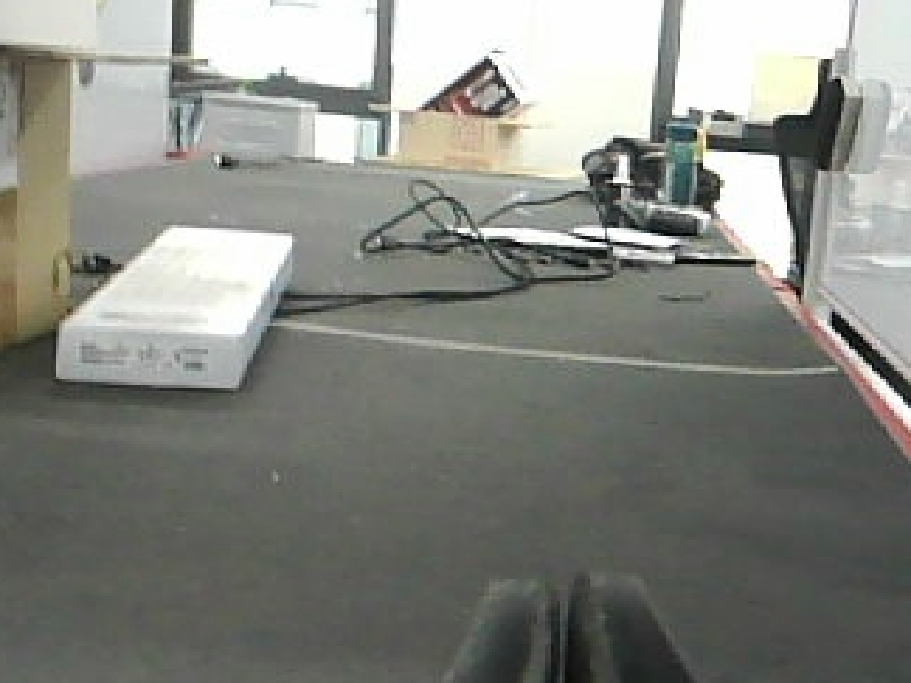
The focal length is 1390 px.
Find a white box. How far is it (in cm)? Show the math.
Location: (184, 313)
Endpoints: (84, 302), (269, 311)
Span in the image = sqrt((269 - 84)**2 + (311 - 302)**2) = 185 px
Real span ~ 15.0 cm
Depth = focal length * real span / span in the image = 1390 * 15.0 / 185 = 112.7 cm
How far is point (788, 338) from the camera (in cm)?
153.6
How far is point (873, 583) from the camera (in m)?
0.805
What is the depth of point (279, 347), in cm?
128.0
